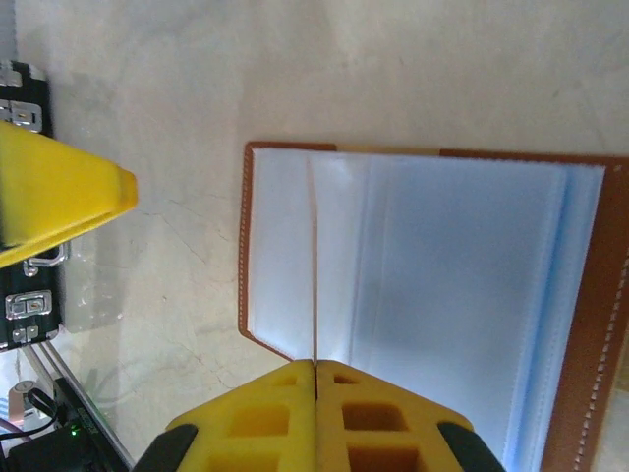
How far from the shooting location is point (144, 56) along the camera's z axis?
10.28 inches

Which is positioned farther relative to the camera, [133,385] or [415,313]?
[133,385]

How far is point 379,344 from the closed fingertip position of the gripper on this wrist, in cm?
5.9

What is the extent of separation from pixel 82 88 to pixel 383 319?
345 mm

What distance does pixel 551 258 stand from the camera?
4.16 inches

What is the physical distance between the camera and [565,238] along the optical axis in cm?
10.3

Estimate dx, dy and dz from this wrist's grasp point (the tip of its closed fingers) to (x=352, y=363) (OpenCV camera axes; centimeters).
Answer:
(1.6, 1.6, 6.4)

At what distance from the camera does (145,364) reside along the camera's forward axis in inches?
12.08

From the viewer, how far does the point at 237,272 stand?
0.216m

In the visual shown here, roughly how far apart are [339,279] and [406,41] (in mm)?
91

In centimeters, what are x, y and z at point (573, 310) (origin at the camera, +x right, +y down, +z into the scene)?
(7.3, 2.0, 10.6)

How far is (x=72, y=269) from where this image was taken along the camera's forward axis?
0.405 metres

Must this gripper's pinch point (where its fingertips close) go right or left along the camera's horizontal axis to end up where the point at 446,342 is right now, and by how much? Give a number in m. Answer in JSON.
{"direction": "right", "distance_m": 0.044}

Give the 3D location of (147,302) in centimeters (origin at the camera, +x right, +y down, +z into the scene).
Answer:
(-12.4, 5.0, 29.4)

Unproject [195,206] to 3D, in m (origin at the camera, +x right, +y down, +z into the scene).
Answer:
(-0.071, -0.019, 0.237)

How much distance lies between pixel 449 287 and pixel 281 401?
0.075 metres

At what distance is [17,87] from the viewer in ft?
1.217

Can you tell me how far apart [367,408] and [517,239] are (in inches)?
2.74

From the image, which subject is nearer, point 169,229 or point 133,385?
point 169,229

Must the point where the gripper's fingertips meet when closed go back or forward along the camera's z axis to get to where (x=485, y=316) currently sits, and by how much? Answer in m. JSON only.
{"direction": "forward", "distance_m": 0.025}

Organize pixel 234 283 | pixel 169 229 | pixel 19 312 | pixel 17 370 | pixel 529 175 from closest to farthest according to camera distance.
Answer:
pixel 529 175, pixel 234 283, pixel 169 229, pixel 19 312, pixel 17 370

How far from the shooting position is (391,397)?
0.071 m

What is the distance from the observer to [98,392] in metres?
0.387

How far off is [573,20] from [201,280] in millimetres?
212

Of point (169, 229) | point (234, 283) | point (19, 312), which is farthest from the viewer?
point (19, 312)

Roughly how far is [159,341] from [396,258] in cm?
21.9

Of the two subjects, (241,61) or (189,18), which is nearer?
(241,61)
